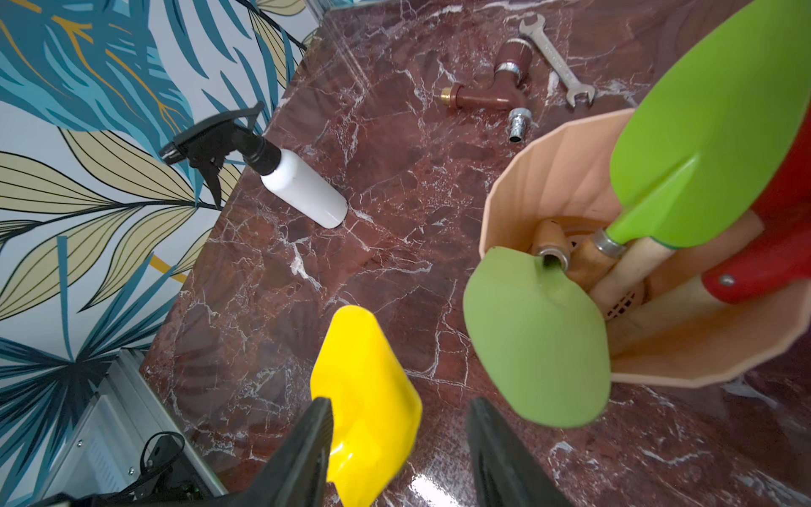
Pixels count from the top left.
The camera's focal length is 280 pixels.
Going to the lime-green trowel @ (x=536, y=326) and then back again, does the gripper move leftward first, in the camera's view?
no
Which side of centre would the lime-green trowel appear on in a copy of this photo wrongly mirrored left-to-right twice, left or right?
right
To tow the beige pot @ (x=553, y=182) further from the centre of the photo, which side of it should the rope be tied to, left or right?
right
